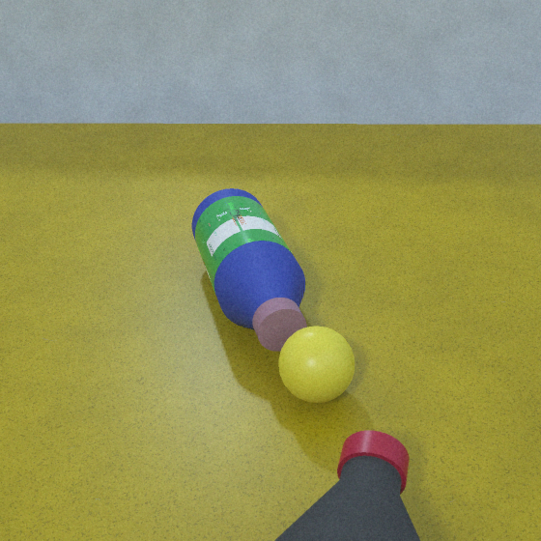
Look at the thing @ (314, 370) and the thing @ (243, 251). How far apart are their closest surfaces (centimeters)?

around 0.6 cm

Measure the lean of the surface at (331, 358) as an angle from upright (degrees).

around 42 deg

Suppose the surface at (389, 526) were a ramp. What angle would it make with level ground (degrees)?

around 35 deg

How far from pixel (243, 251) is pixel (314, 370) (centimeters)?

around 10.1 cm

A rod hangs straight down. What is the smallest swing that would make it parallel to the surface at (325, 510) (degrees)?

around 56 deg

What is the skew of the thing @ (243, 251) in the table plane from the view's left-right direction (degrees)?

around 75 deg

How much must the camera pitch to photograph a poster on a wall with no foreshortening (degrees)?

around 31 deg

